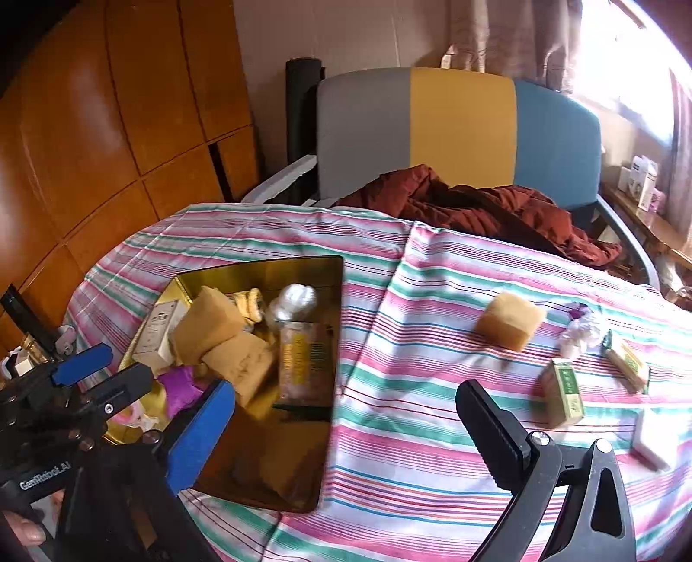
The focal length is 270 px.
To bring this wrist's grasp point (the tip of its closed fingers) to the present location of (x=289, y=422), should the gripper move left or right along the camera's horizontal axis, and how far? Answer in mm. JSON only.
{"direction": "left", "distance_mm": 54}

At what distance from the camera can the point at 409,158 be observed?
32.52 inches

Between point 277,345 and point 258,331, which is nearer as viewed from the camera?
point 277,345

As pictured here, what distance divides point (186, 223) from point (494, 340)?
2.494 ft

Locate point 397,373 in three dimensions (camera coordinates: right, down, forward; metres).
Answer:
(0.054, 0.072, 0.264)

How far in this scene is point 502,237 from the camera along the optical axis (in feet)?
1.524

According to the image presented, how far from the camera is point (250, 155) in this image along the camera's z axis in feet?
3.924

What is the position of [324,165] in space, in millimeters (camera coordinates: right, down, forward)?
(-83, -552, 968)

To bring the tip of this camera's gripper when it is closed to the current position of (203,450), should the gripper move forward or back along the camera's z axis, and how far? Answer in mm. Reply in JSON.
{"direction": "back", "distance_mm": 53}

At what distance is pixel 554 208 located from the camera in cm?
42.4

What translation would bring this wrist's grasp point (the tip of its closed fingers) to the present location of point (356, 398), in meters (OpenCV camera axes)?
(0.010, 0.056, 0.118)

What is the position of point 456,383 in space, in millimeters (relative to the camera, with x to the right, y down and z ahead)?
(111, 80, 241)

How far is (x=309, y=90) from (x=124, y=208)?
2.879ft

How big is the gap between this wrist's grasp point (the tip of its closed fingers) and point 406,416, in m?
0.129

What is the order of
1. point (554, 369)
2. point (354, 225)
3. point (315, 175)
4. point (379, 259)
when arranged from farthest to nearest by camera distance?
point (315, 175), point (354, 225), point (379, 259), point (554, 369)

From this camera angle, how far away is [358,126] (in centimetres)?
82.7

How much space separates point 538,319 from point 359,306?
21.5 centimetres

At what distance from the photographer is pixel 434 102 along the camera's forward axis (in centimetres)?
67.5

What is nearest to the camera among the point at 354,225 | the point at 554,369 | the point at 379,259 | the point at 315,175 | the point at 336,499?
the point at 336,499

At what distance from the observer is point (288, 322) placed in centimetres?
28.7

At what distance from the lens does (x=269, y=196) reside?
0.756m

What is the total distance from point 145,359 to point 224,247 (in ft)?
0.985

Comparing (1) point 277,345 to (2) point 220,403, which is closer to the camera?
(2) point 220,403

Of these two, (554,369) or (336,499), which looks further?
(554,369)

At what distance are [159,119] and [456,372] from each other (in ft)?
3.995

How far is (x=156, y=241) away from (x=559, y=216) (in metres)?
1.008

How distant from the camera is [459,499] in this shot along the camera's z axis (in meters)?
0.160
